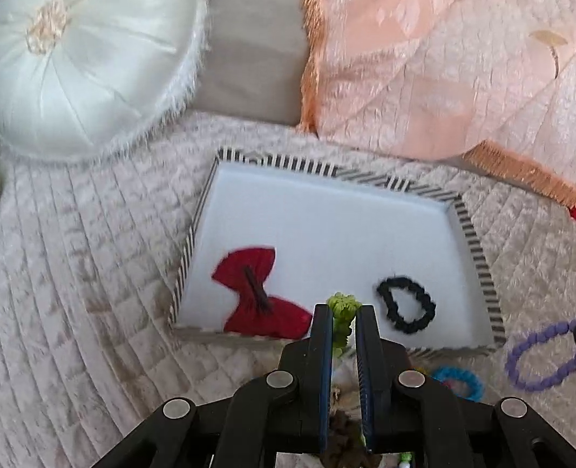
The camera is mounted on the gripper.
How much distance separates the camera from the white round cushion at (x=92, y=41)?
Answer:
approximately 30.5cm
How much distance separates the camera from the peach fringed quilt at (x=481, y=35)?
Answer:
approximately 38.7cm
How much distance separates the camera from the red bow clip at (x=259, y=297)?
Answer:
approximately 29.6cm
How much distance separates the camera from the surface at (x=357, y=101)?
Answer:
approximately 46.0cm
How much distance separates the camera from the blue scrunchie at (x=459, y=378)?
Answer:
approximately 28.3cm
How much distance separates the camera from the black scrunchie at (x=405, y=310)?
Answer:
approximately 33.0cm
